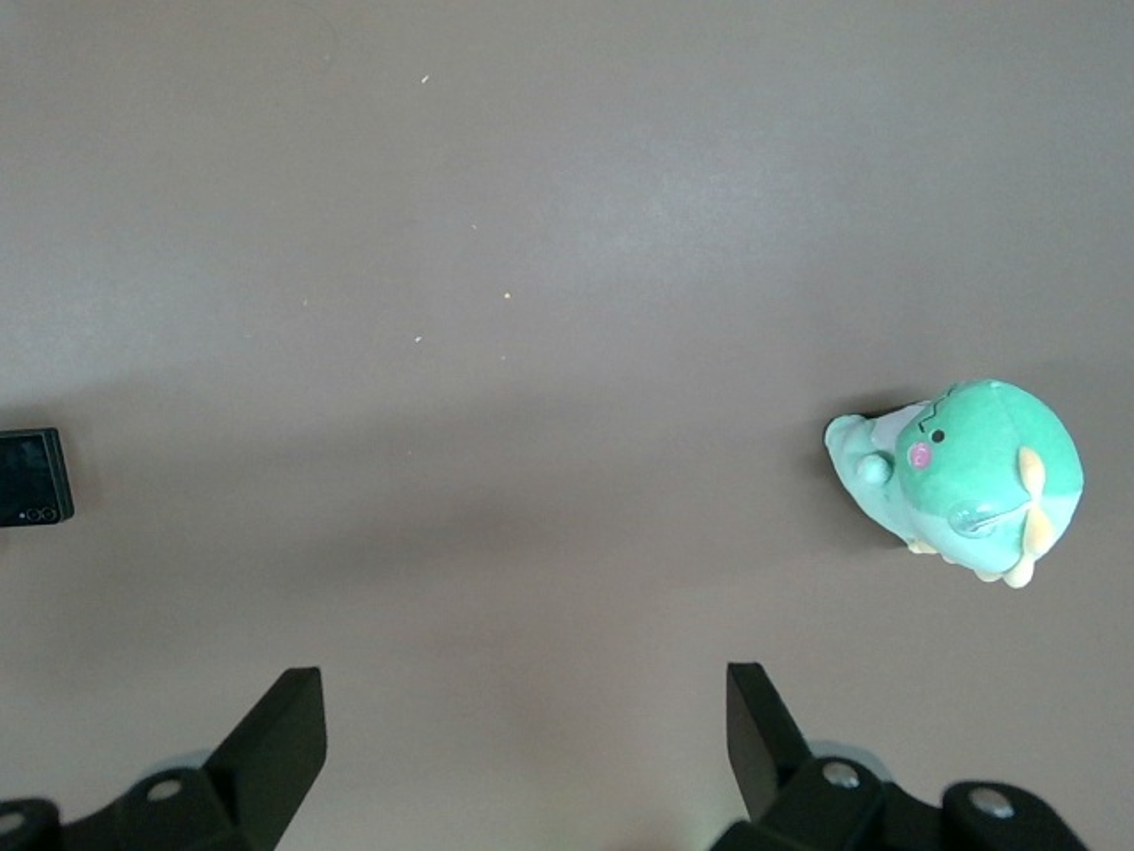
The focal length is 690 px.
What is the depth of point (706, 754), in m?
0.65
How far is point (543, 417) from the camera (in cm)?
58.3
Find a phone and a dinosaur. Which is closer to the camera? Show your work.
Phone: pixel (32, 476), depth: about 58.5 cm
Dinosaur: pixel (957, 481), depth: about 42.8 cm
Depths: 42.8 < 58.5
Answer: dinosaur
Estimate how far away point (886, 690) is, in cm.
62.9
